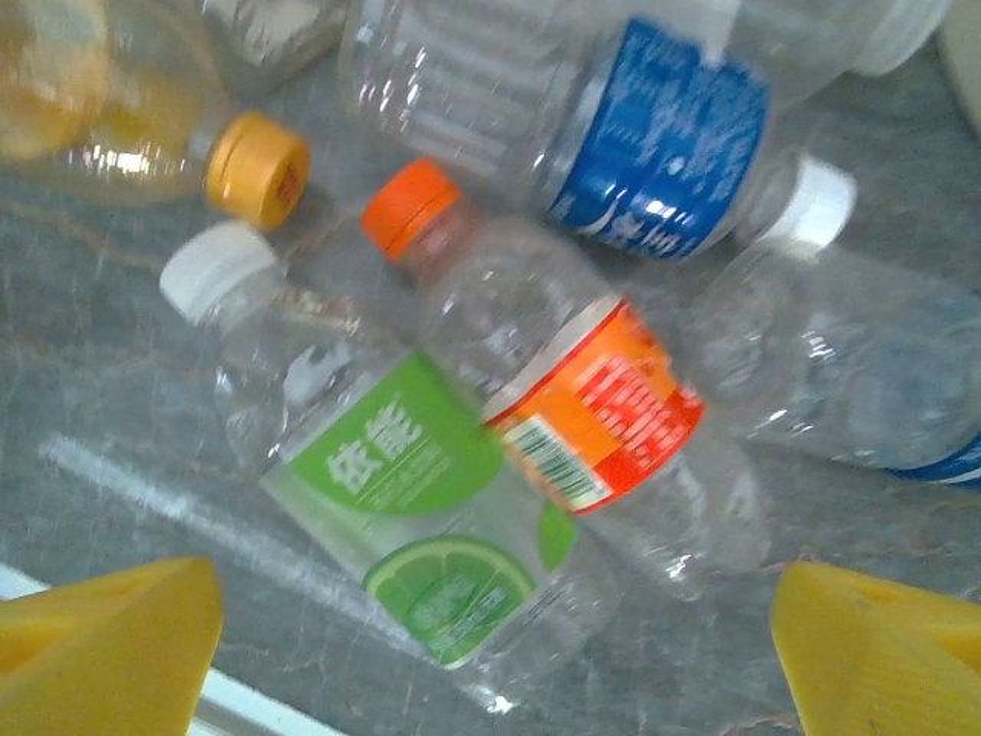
Operator: What's the actual width across the orange cap near (253, 167)? Reply in plain English.
Robot: From the image, the width of the orange cap near (253, 167) is estimated at 2.8 centimetres.
Operator: How far from the blue-labelled bottle near (659, 129) is the orange-labelled bottle near (598, 405)? Reply in plain English.
Robot: The segment joining the orange-labelled bottle near (598, 405) and the blue-labelled bottle near (659, 129) has a length of 7.7 centimetres.
Operator: What distance separates the blue-labelled bottle near (659, 129) from the camera? Reply in plain English.
Robot: The distance from the camera to the blue-labelled bottle near (659, 129) is 16.2 centimetres.
Operator: Kindly provide the distance between the green-labelled bottle near (406, 508) and the orange cap near (253, 167). Reply in plain English.
Robot: The vector from the green-labelled bottle near (406, 508) to the orange cap near (253, 167) has a length of 10.6 centimetres.
